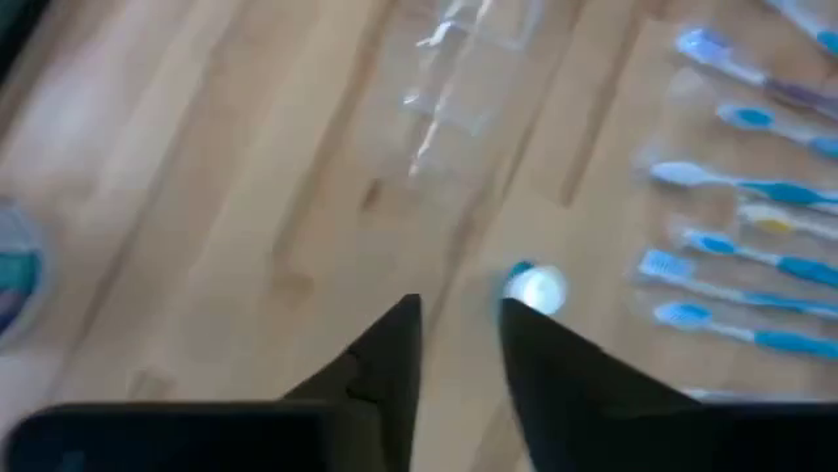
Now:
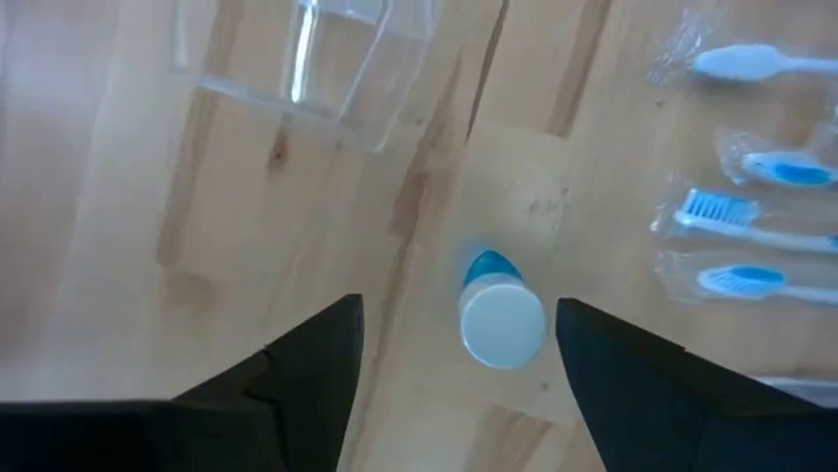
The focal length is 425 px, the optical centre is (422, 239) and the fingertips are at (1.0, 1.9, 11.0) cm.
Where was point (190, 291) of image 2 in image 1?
[291, 287]
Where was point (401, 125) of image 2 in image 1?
[457, 186]
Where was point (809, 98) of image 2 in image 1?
[723, 200]
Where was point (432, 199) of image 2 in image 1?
[475, 240]
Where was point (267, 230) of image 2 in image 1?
[355, 249]
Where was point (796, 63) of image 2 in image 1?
[713, 177]
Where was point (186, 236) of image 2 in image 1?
[296, 244]
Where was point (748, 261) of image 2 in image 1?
[686, 301]
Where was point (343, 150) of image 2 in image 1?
[419, 199]
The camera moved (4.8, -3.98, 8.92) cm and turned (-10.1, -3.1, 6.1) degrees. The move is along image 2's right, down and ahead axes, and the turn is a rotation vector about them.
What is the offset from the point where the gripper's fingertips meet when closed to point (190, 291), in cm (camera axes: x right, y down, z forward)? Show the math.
Same point in image 1: (291, 287)
Lens distortion: small
Without the rotation = (291, 287) rotated by (10.1, 3.1, -6.1) degrees = (318, 224)
Parallax in x = 318 - 190 = 128 px
Pixels from centre = 318 - 422 = -104 px
Depth = (focal length * move right - pixels from centre * move ahead) / parallax = (425 * 4.8 - (-104) * 8.92) / 128 = (2040 - (-927.68)) / 128 = 2967.68 / 128 = 23.2 cm
Right of the camera = (x - centre x) * depth / focal length = (190 - 422) * 23.2 / 425 = -12.7 cm
Down from the camera = (y - centre y) * depth / focal length = (291 - 239) * 23.2 / 425 = 2.8 cm
From the fingertips = (right, down, depth) - fingertips = (-12.7, 2.8, 23.2) - (1.0, 1.9, 11.0) = (-13.7, 0.9, 12.2) cm
Between the fingers? no
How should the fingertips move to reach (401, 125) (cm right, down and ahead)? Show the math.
Same point in image 1: (457, 186)
Lens distortion: small
Without the rotation = (457, 186) rotated by (10.1, 3.1, -6.1) degrees = (472, 102)
Parallax in x = 472 - 401 = 71 px
Pixels from centre = 472 - 422 = 50 px
Depth = (focal length * move right - pixels from centre * move ahead) / parallax = (425 * 4.8 - 50 * 8.92) / 71 = (2040 - 446) / 71 = 1594 / 71 = 22.5 cm
Right of the camera = (x - centre x) * depth / focal length = (401 - 422) * 22.5 / 425 = -1.1 cm
Down from the camera = (y - centre y) * depth / focal length = (125 - 239) * 22.5 / 425 = -6.0 cm
From the fingertips = (right, down, depth) - fingertips = (-1.1, -6.0, 22.5) - (1.0, 1.9, 11.0) = (-2.1, -7.9, 11.5) cm
Between the fingers? no
